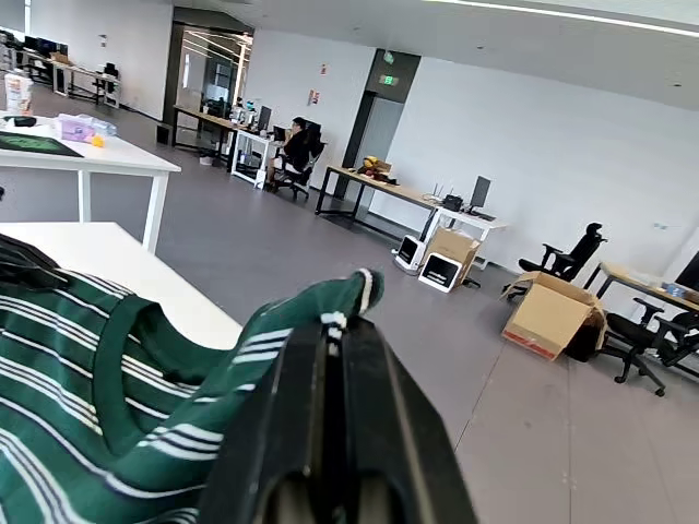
What's the distance to the spot at column 530, row 449 from the camera position?
1.37 meters
What's the distance from my viewpoint to the spot at column 536, row 471?
1.28 meters
Tell me how far it is between the spot at column 569, row 491 and the spot at column 554, row 448.
0.21 meters
